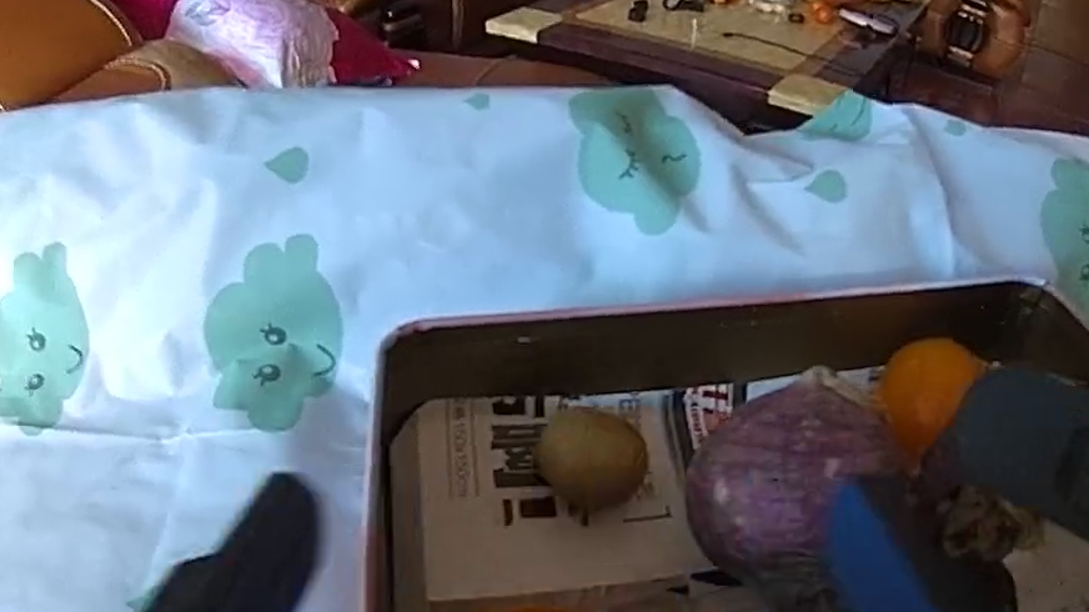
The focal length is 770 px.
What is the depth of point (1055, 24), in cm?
342.1
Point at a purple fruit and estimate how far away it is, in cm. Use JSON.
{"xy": [782, 490], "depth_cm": 14.9}
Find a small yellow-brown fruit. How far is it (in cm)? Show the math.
Position in the image: (590, 456)
Edge pixels: (550, 417), (631, 497)
Size in pixels = sqrt((631 - 550)^2 + (497 - 417)^2) = 114 px
Actual size ≈ 2.9 cm
Distance from the camera = focal length * actual size / size in pixels = 770 * 2.9 / 114 = 19.6 cm
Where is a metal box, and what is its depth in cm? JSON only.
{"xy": [722, 319], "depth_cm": 19.9}
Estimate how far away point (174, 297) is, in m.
0.22
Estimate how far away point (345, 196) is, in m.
0.23
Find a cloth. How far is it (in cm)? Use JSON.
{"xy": [93, 301], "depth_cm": 21.7}
